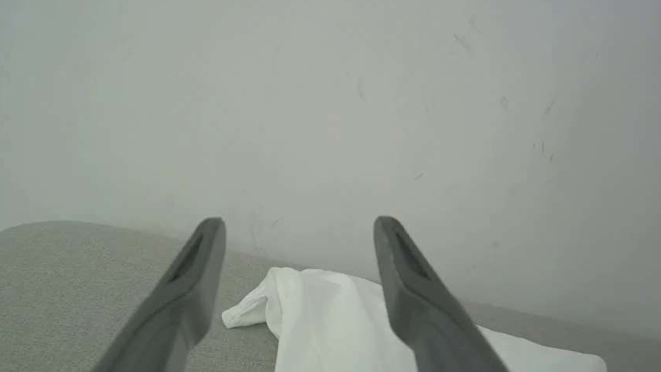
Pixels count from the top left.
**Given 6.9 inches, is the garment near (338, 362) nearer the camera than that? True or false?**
false

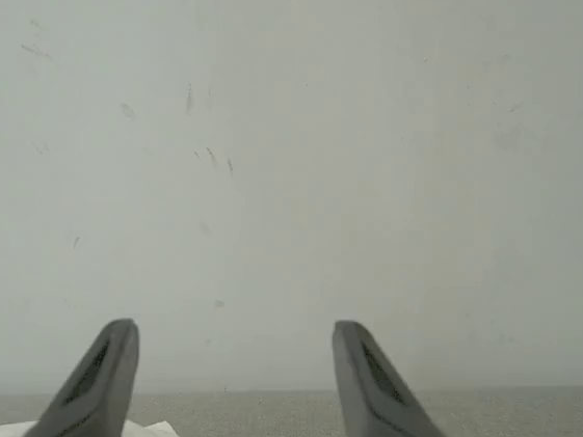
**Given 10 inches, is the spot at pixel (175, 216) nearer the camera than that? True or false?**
false

